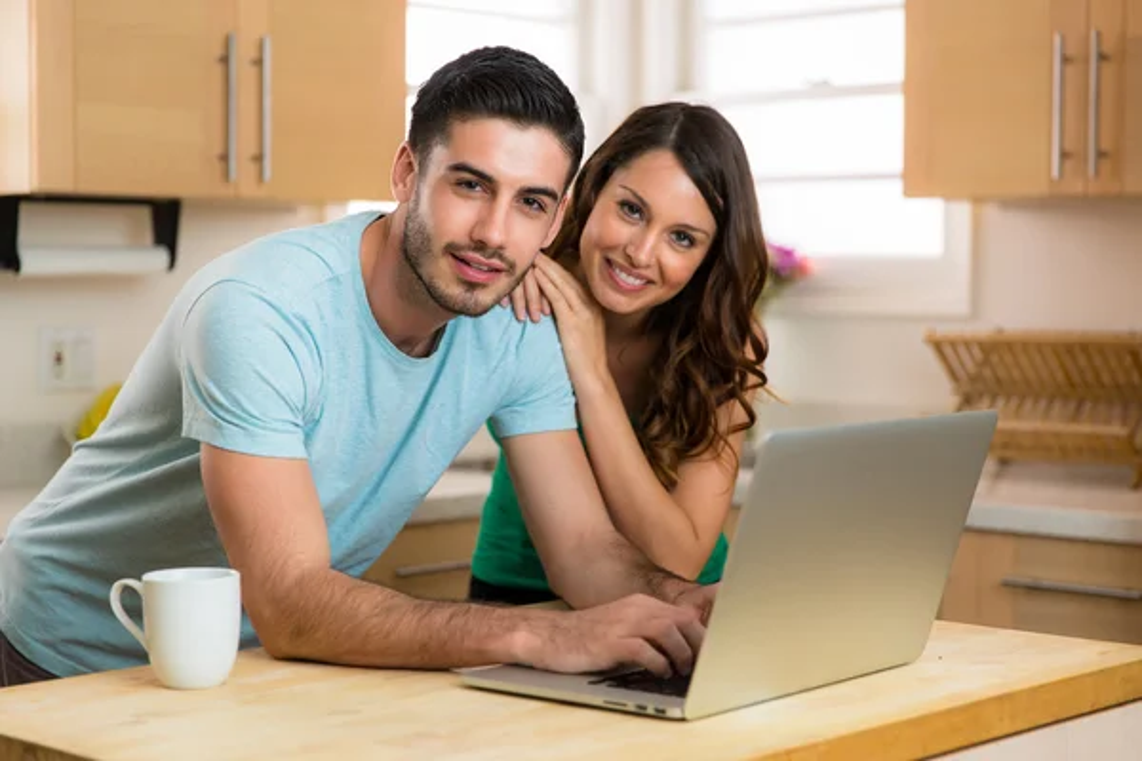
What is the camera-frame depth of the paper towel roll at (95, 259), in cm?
345.1
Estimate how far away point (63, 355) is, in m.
3.602
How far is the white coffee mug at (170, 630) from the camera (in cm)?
150.8
